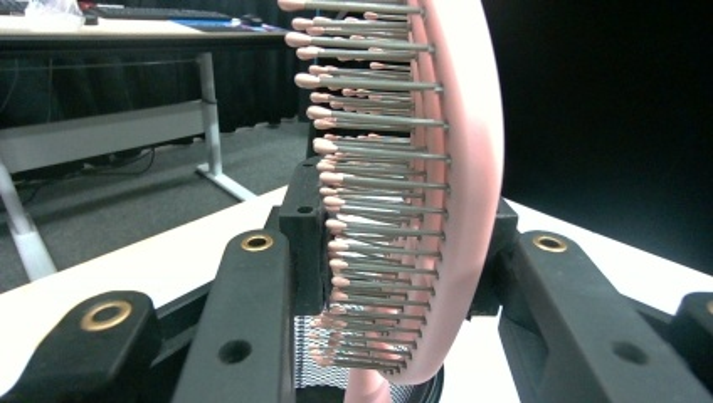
Where along the depth axis is the brush @ [458, 168], counting from the camera in millimeters? -> 66
Distance, point [22, 262] to the brush @ [458, 168] in millimeters? -> 1598
Estimate depth: point [22, 262]. I need it in millimeters. -> 1191
If I'm looking through this camera, how far away is point [286, 19] in millimeters? -> 2258
